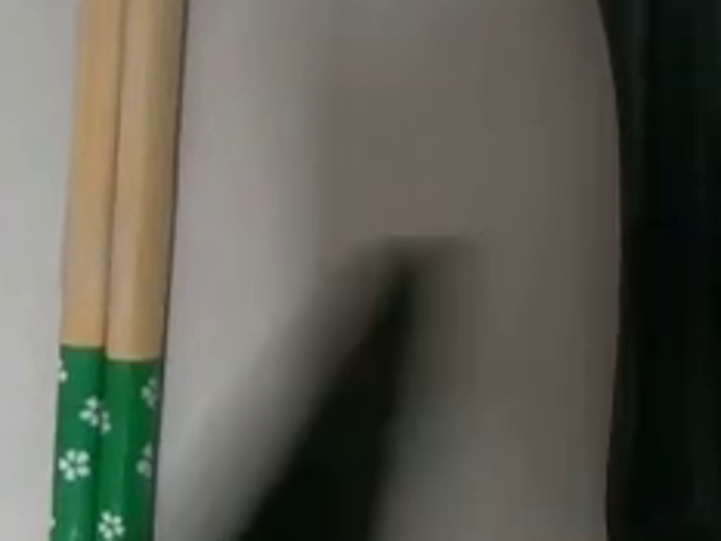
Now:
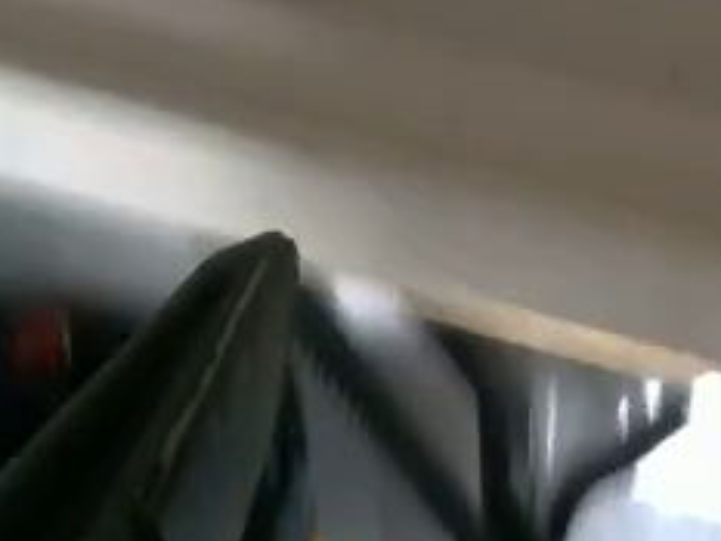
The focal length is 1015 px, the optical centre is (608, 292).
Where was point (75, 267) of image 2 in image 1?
out of view
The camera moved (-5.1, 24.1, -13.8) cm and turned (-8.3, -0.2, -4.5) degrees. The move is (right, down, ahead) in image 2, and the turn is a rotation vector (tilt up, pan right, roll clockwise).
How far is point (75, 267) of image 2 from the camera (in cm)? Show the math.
In image 1: out of view, so can't triangulate
Depth: about 47.7 cm
